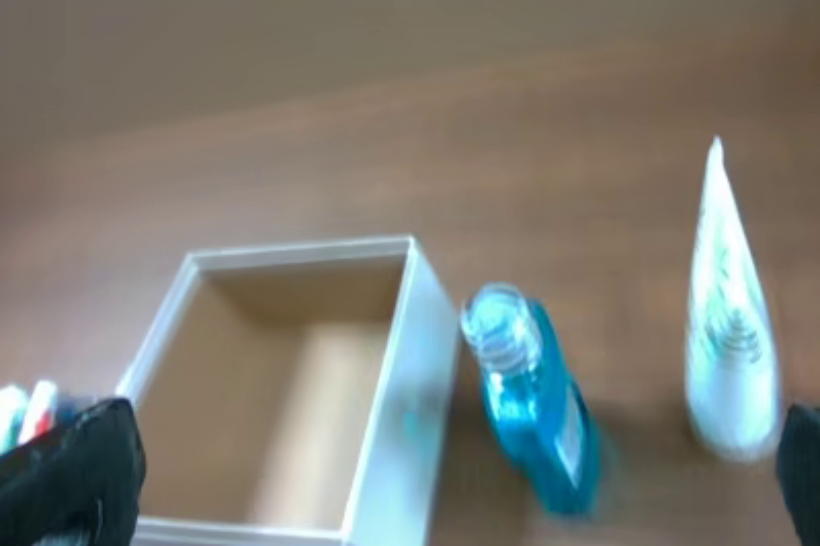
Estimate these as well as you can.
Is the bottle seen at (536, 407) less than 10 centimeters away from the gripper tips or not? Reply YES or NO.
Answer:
NO
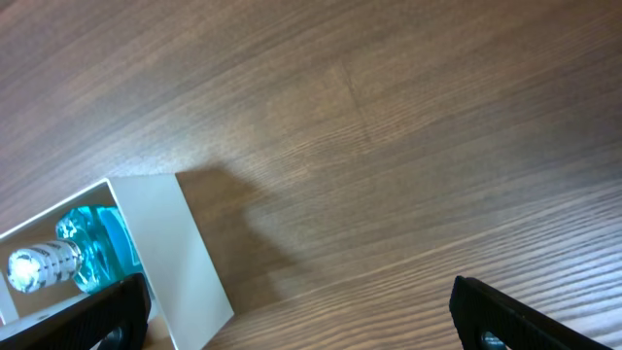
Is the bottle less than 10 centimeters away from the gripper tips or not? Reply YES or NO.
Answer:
NO
